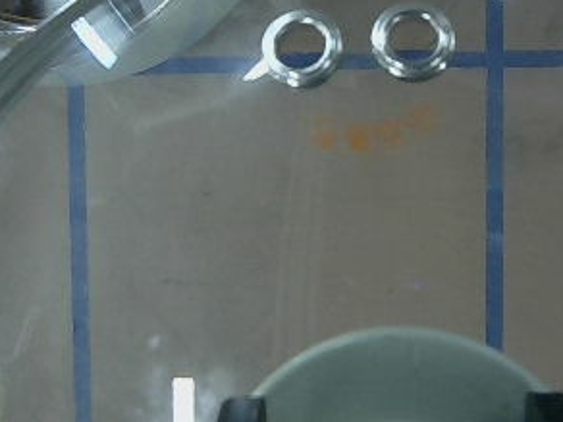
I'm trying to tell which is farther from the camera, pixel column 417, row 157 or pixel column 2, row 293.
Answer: Pixel column 417, row 157
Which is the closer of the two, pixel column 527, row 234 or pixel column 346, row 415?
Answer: Pixel column 346, row 415
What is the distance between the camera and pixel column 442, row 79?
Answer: Around 49.2 centimetres
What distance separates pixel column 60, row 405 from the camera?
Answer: Around 48.7 centimetres
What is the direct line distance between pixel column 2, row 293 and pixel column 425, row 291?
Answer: Around 32.5 centimetres
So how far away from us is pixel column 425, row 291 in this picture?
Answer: Around 51.5 centimetres
